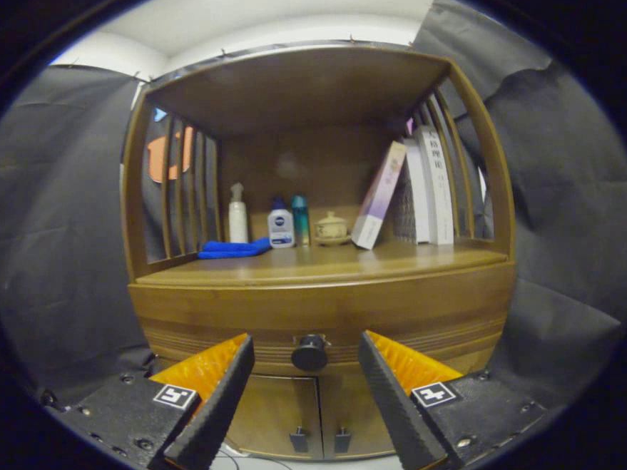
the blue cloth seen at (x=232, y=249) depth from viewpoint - 45.2 cm
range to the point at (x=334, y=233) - 50.0 cm
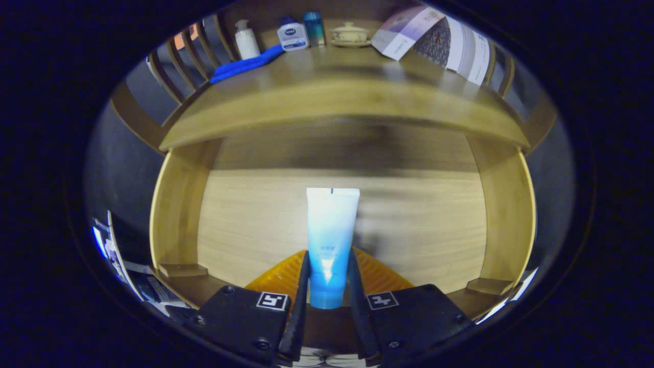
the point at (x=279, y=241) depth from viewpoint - 19.4 cm
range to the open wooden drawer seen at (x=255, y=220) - 20.8 cm
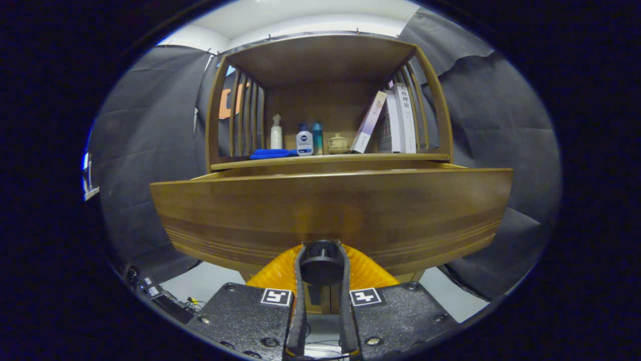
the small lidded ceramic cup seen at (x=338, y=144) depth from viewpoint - 53.5 cm
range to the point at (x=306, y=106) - 57.9 cm
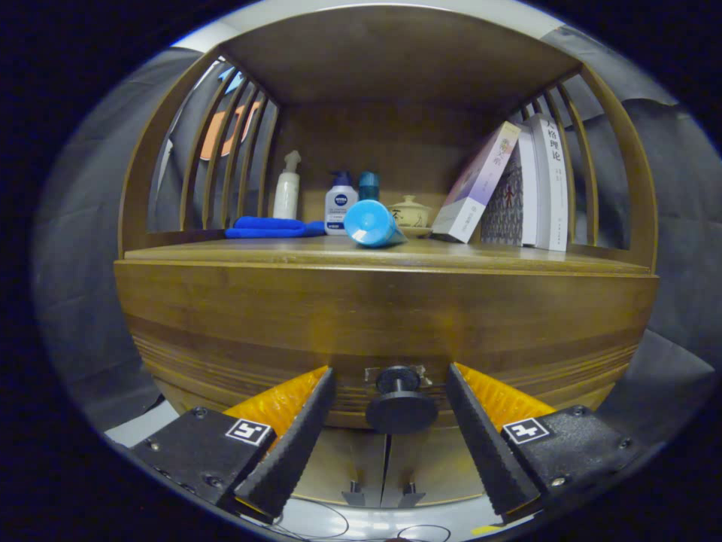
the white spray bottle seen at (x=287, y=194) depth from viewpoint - 42.0 cm
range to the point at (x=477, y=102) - 34.5 cm
